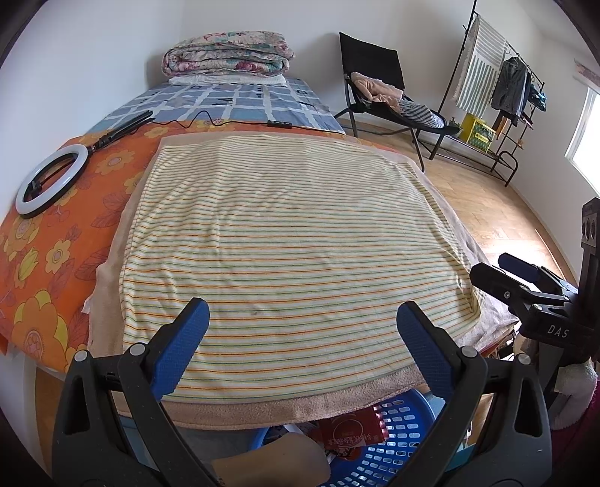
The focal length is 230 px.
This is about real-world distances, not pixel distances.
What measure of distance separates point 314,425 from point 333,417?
63 millimetres

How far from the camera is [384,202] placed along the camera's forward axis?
401 mm

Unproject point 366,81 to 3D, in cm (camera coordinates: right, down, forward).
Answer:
(40.2, -94.0, 113.3)

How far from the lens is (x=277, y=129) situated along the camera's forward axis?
0.566m

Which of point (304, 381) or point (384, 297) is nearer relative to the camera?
point (304, 381)

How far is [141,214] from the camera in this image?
27.3 cm

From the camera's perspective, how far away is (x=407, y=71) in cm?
139.2

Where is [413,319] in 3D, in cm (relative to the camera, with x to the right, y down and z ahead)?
(5.1, 3.7, 9.0)

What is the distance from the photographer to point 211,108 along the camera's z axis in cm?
69.2

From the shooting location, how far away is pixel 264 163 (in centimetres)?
40.8

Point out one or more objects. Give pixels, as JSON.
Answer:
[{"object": "window", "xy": [585, 146]}]

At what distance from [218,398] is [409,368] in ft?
0.663

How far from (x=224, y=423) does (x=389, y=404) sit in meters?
0.261

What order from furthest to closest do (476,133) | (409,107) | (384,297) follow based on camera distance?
(476,133), (409,107), (384,297)

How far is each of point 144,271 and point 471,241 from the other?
1.936 feet

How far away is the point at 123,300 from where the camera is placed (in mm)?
185

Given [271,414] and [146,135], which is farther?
[146,135]

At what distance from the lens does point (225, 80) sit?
3.330 feet
